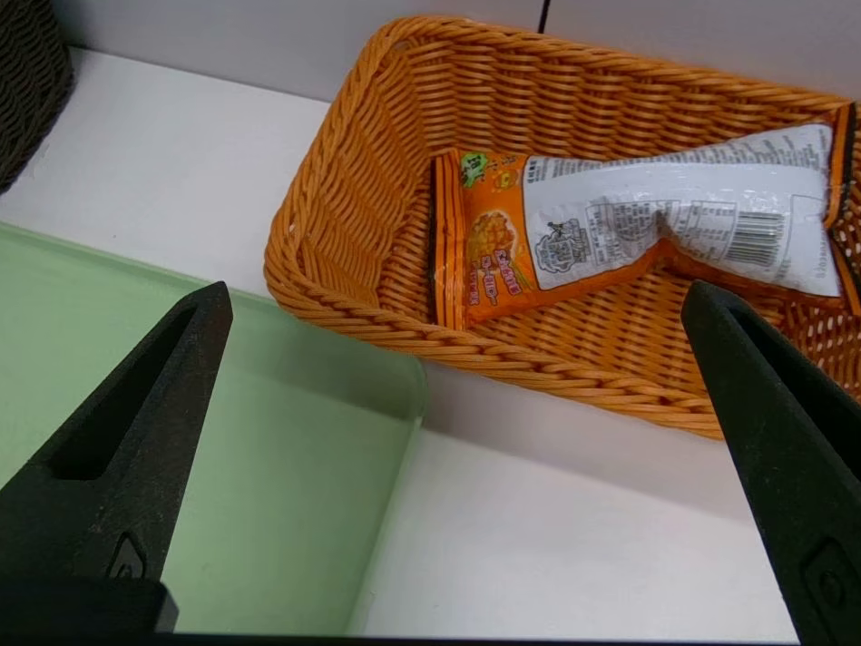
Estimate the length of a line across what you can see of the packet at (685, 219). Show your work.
Actual span ≈ 19.9 cm
Edges: (432, 235), (843, 210)
Span in the image = √((843 - 432)² + (235 - 210)²) = 412 px
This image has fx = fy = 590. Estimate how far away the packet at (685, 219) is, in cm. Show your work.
Depth = focal length × actual span / span in the image = 590 × 19.9 / 412 = 28.5 cm
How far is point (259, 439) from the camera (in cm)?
31.7
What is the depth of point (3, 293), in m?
0.360
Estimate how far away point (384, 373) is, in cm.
33.2
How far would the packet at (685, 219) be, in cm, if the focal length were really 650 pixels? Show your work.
Depth = focal length × actual span / span in the image = 650 × 19.9 / 412 = 31.4 cm
